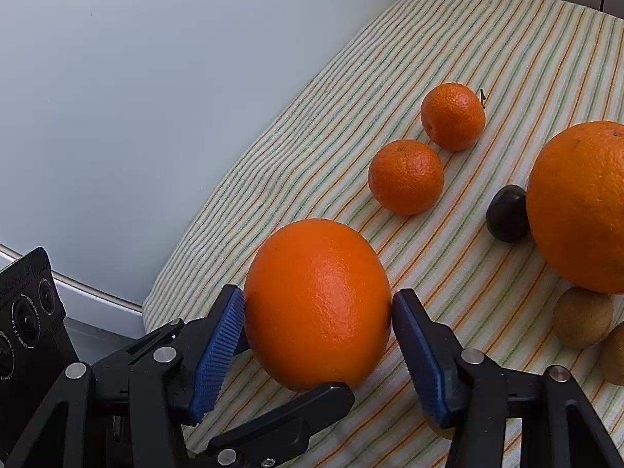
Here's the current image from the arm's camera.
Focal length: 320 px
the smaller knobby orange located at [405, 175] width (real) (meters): 0.036
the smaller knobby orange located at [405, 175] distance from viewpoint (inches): 5.5
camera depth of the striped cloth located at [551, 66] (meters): 0.143
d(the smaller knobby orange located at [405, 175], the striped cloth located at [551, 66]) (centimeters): 13.2
